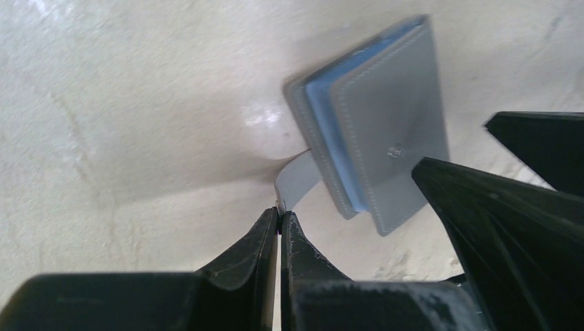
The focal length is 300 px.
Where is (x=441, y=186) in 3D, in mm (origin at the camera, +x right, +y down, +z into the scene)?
(65, 8, 133)

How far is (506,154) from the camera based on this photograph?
23.7cm

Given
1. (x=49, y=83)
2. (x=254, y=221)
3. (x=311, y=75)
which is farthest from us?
(x=254, y=221)

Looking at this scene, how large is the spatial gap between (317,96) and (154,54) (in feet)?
0.25

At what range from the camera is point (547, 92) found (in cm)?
21.8

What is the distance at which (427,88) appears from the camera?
0.16 metres

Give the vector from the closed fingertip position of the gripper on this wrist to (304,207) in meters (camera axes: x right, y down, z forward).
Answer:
(0.013, 0.001, 0.045)

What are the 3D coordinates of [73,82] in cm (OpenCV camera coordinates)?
(-9.2, -3.5, 12.1)

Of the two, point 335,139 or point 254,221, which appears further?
point 254,221

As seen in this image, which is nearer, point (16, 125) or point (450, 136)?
point (16, 125)

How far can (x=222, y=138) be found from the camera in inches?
6.05

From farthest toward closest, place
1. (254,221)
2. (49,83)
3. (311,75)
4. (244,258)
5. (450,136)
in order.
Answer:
(450,136) > (254,221) > (311,75) > (49,83) > (244,258)

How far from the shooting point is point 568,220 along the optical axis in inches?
3.41

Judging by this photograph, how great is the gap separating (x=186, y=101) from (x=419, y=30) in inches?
4.72

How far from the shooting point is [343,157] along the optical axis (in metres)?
0.16

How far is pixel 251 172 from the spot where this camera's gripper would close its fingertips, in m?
0.04

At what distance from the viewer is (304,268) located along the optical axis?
0.257ft

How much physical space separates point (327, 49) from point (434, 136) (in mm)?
81

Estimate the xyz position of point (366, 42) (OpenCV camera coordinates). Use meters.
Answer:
(0.036, -0.066, 0.154)

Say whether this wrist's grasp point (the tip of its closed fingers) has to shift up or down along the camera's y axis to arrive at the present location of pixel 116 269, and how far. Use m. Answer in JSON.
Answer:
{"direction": "down", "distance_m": 0.034}

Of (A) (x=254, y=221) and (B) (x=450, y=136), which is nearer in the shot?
(A) (x=254, y=221)

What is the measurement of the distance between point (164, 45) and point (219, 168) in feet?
0.21

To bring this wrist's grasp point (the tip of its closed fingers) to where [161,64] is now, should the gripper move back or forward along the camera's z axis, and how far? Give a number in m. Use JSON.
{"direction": "back", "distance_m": 0.020}

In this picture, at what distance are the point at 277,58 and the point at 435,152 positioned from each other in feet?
0.35

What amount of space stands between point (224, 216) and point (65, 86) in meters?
0.10

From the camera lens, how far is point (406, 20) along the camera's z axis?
15.5 centimetres

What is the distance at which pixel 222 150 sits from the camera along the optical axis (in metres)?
0.16
